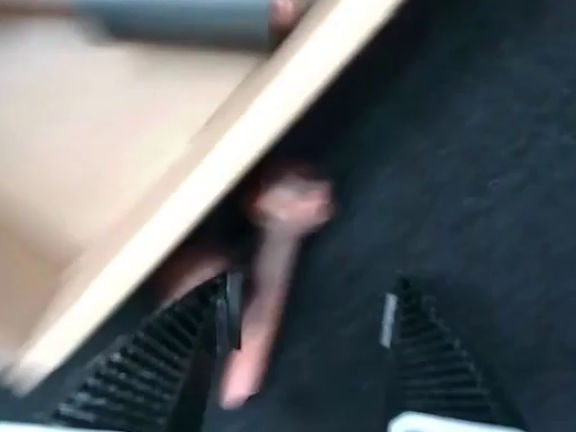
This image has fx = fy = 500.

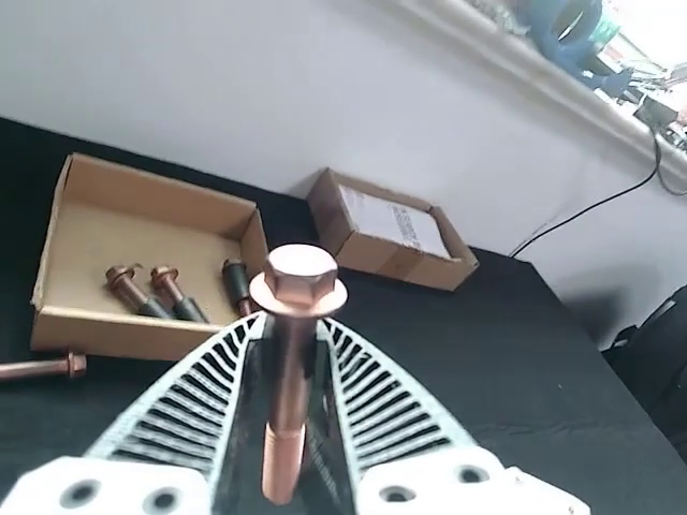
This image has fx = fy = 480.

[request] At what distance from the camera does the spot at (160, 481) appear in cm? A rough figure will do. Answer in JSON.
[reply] {"answer_cm": 7}
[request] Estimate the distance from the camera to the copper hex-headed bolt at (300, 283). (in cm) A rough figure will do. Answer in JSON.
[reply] {"answer_cm": 10}
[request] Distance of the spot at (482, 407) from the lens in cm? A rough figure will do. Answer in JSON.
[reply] {"answer_cm": 48}
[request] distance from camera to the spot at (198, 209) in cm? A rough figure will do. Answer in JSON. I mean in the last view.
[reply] {"answer_cm": 42}
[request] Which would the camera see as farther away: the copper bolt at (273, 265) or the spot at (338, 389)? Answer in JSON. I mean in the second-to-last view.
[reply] {"answer": "spot at (338, 389)"}
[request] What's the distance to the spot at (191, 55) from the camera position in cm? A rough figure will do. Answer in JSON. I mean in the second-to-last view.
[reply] {"answer_cm": 12}
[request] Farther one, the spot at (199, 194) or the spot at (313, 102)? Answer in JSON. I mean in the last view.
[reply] {"answer": "spot at (313, 102)"}
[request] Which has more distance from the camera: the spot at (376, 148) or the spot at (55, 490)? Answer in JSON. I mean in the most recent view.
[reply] {"answer": "spot at (376, 148)"}
